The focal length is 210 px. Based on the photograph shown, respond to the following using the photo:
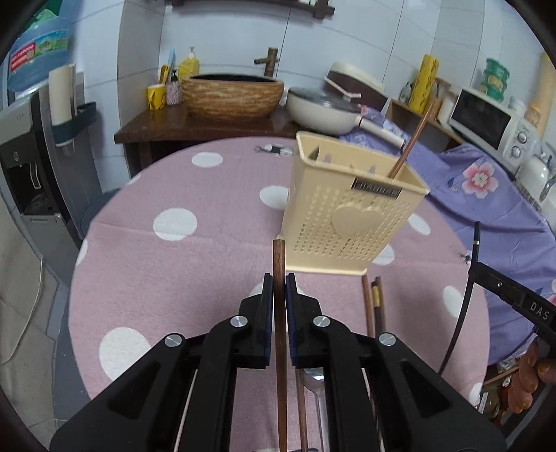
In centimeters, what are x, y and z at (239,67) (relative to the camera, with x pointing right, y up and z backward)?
(-18.5, 74.8, -80.8)

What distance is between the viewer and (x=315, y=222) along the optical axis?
0.707ft

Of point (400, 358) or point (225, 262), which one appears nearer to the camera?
point (400, 358)

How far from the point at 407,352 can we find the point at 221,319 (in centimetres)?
20.0

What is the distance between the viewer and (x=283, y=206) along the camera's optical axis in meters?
0.367

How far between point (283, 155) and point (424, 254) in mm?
394

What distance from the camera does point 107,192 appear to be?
66.0 centimetres

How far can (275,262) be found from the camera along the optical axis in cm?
13.3

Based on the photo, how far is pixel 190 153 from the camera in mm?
455

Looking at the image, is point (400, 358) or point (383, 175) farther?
point (383, 175)

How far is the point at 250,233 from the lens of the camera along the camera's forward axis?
30.9 centimetres

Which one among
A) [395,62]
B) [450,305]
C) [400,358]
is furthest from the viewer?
[395,62]

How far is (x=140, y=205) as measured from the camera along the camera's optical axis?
30.8 cm

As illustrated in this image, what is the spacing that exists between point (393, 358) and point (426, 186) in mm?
201

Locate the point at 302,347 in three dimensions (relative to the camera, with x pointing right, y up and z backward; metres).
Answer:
(0.009, -0.043, -0.066)

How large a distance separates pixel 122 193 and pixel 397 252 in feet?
1.684

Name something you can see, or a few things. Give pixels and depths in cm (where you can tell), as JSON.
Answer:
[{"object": "metal spoon", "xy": [315, 377], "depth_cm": 17.0}, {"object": "white pan", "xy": [323, 111], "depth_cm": 61.5}, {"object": "brown wooden chopstick", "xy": [279, 264], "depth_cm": 13.1}, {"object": "cream utensil holder", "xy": [351, 223], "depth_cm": 21.2}, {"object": "water dispenser", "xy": [31, 139]}, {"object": "wicker basin", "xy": [233, 96], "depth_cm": 55.1}]

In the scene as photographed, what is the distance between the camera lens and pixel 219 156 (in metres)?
0.460
